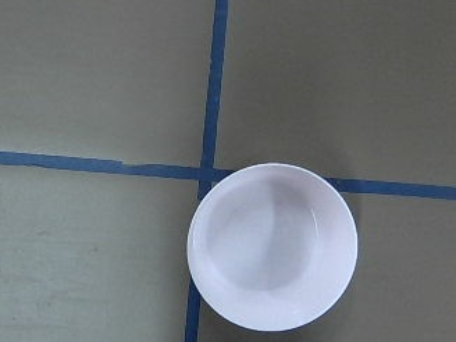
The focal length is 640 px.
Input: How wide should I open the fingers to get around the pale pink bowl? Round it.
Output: Best guess: 12 centimeters.
